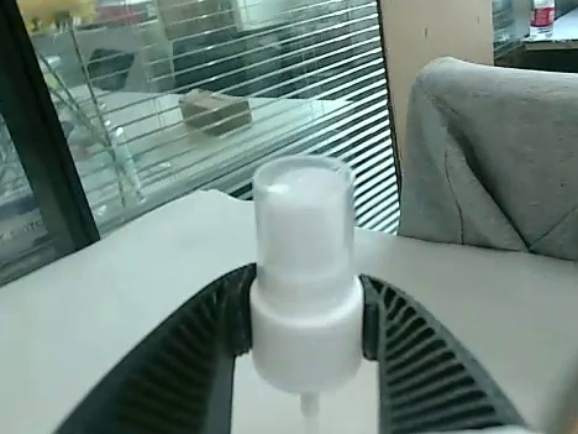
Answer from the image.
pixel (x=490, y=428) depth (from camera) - 3.2 inches
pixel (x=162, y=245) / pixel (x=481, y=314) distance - 13.9 inches
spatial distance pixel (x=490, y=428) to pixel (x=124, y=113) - 29.3 inches
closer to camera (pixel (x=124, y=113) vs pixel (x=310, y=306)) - Pixel (x=310, y=306)
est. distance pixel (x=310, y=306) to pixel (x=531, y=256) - 18.3 inches
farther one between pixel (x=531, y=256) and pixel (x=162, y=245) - Pixel (x=162, y=245)
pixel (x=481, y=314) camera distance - 17.9 inches
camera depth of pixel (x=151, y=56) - 30.3 inches
